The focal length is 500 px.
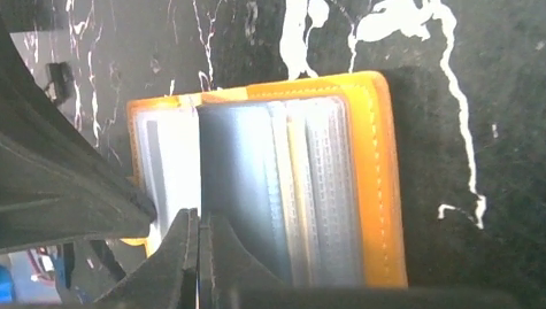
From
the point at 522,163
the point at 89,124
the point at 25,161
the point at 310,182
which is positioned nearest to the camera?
the point at 522,163

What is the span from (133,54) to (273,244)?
136 mm

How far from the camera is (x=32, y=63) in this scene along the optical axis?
0.40 metres

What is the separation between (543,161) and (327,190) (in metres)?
0.04

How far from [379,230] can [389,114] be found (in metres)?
0.03

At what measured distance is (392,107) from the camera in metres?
0.12

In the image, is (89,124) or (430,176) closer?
(430,176)

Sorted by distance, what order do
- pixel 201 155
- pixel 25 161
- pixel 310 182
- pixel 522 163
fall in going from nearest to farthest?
1. pixel 522 163
2. pixel 310 182
3. pixel 201 155
4. pixel 25 161

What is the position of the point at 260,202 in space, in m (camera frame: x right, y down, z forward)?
(-0.004, 0.012, 0.129)

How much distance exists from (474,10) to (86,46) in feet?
0.77

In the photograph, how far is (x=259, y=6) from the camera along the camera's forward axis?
0.15 metres

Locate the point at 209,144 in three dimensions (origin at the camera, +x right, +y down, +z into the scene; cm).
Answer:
(-1.8, -0.3, 13.8)

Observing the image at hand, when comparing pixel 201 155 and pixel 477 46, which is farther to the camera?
pixel 201 155

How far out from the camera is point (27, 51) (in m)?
0.40

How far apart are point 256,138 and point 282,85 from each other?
15mm

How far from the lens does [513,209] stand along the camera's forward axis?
0.10 m

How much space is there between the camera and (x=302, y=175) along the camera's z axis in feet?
0.40

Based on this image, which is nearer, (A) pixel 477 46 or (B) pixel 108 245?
(A) pixel 477 46

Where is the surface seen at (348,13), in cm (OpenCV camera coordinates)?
(1.8, -3.4, 12.3)

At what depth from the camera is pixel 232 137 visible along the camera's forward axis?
132 millimetres

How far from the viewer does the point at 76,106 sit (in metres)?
0.32

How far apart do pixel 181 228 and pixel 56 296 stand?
0.43m

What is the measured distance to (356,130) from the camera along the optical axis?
0.12m
